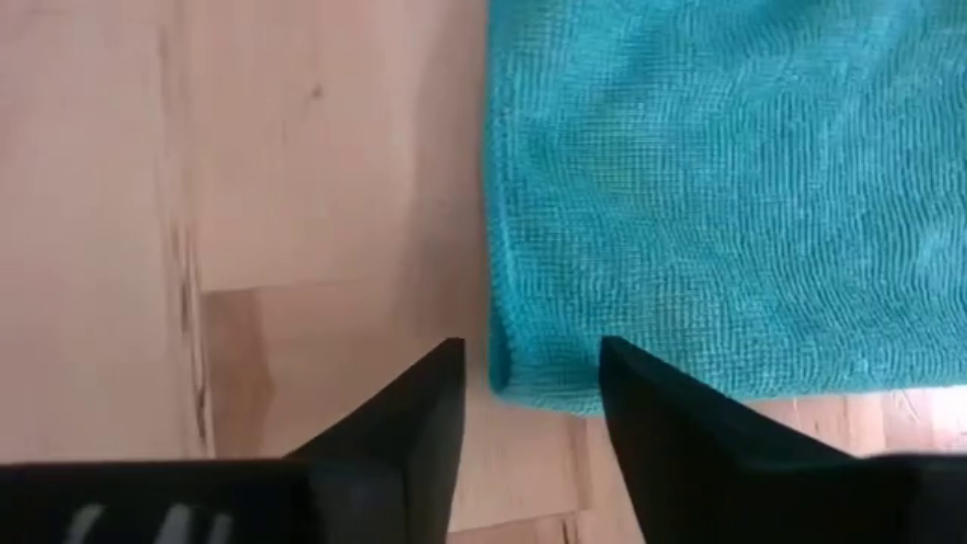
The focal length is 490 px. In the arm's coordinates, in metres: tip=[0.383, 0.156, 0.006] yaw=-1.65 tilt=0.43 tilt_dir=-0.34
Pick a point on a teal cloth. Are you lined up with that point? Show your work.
Teal cloth: at (727, 165)
Where the gripper would land: (529, 353)
Gap right in the picture ~ 0.052 m
Gap up in the picture ~ 0.048 m
Picture right, in the arm's axes = (cos(yaw), sin(yaw)) = (cos(-1.65), sin(-1.65)) = (-0.079, -0.997)
Picture up, in the arm's axes = (-sin(yaw), cos(yaw)) = (0.997, -0.079)
Move = gap right * picture right + gap up * picture up = 0.052 * (-0.079, -0.997) + 0.048 * (0.997, -0.079) = (0.044, -0.056) m
Goal = tip + move = (0.383, 0.156) + (0.044, -0.056) = (0.427, 0.100) m
Distance to move = sqrt(0.044**2 + (-0.056)**2) = 0.071 m
Lined up (within 0.02 m)? 0.071 >= 0.02, so no
